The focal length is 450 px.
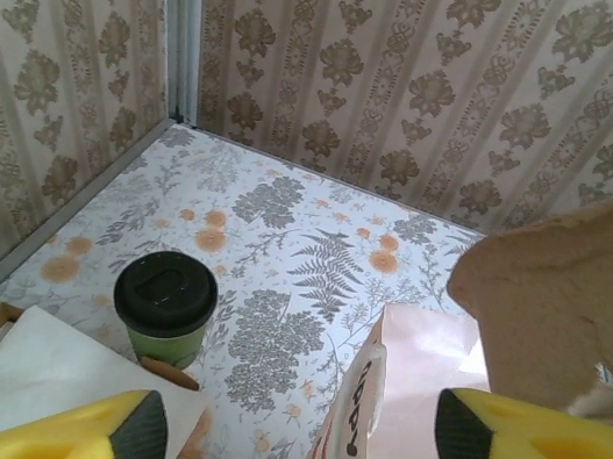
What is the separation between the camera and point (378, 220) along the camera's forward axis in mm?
696

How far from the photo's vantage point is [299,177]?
2.393 ft

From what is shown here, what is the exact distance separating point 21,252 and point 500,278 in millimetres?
558

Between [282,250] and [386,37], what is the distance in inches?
13.09

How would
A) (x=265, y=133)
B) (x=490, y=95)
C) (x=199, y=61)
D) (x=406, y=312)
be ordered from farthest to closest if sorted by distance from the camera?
1. (x=265, y=133)
2. (x=199, y=61)
3. (x=490, y=95)
4. (x=406, y=312)

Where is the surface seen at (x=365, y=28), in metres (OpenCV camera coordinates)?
(0.083, -0.282, 0.646)

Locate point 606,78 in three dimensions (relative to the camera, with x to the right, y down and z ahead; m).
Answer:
(0.384, -0.193, 0.593)

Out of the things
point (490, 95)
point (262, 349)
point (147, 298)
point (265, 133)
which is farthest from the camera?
point (265, 133)

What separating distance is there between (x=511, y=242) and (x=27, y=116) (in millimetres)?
534

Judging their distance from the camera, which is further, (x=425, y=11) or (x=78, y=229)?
(x=425, y=11)

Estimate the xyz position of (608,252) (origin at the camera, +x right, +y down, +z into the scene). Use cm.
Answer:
(7.2, 0.6, 10.9)

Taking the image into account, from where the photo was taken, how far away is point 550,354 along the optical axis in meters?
0.12

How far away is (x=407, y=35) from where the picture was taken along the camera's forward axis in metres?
0.63

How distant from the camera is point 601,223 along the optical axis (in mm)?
107

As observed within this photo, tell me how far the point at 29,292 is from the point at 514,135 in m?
0.67

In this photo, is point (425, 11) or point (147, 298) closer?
point (147, 298)

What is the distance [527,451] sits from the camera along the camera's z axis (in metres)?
0.07

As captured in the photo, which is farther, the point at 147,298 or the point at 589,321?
the point at 147,298

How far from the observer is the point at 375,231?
67.4 cm

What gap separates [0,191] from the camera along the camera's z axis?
0.49m

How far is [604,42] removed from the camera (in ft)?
1.87

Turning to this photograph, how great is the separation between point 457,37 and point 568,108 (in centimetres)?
18.0
